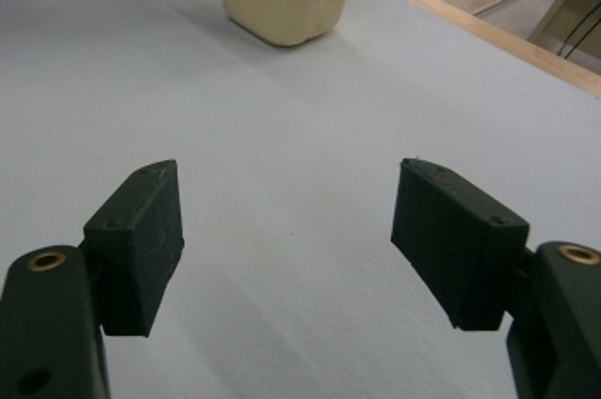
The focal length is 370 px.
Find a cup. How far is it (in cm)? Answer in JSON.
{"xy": [285, 14], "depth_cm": 27.3}
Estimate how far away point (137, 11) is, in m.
0.309
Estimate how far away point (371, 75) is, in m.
0.291
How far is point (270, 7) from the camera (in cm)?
27.4
